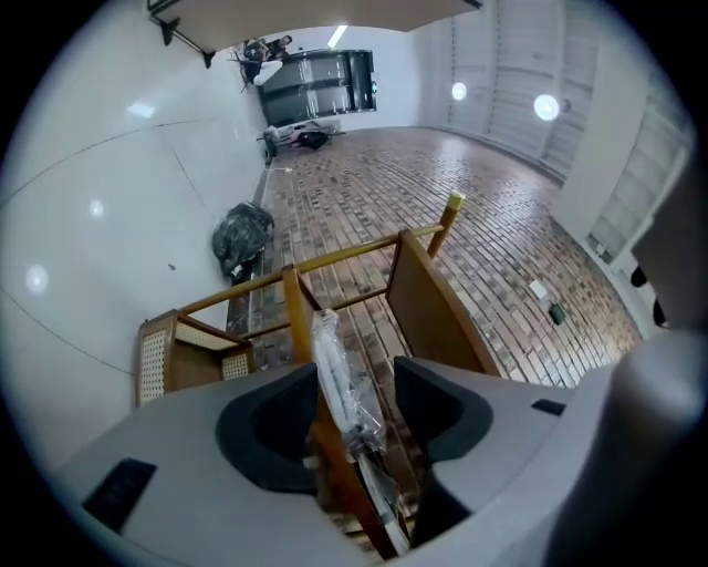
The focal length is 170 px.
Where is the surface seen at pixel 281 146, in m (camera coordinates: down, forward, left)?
(-2.449, 2.454, 1.365)

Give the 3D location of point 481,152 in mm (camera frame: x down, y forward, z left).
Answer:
(-2257, 2099, -2248)

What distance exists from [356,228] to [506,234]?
93.0 cm

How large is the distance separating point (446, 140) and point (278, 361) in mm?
4358

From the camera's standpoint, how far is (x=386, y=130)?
343.7cm

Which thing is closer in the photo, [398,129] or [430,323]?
[430,323]

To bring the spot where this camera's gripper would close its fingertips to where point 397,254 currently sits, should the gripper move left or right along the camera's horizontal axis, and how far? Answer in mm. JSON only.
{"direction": "right", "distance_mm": 78}

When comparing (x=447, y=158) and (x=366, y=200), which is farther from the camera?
(x=447, y=158)

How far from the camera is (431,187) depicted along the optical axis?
1.19 meters

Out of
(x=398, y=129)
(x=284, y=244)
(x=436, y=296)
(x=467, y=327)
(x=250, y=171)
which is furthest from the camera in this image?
(x=398, y=129)

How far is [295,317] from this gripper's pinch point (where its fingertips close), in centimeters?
14.4

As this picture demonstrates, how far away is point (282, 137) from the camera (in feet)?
8.74

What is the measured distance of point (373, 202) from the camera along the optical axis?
1.09 meters

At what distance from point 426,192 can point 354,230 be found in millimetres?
716

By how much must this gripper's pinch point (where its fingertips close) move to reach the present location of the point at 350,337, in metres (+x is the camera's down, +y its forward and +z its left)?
(0.148, 0.447, 0.026)

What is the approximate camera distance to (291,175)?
1642 mm

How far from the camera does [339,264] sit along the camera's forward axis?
0.77 meters

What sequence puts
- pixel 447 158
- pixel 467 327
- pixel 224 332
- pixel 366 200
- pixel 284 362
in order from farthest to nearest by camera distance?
pixel 447 158
pixel 366 200
pixel 284 362
pixel 224 332
pixel 467 327

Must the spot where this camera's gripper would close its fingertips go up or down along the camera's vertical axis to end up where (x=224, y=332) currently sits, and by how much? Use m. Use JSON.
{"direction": "down", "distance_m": 0.088}

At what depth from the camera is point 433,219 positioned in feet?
3.02

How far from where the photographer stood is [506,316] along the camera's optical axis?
52.9 cm

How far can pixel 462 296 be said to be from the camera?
60.8 cm

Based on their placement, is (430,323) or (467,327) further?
(430,323)

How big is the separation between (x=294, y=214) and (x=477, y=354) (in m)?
1.22

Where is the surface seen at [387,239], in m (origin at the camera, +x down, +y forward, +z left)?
(-0.075, 0.311, -0.062)

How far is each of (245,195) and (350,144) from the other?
2.17m

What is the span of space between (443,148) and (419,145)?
37.5 centimetres
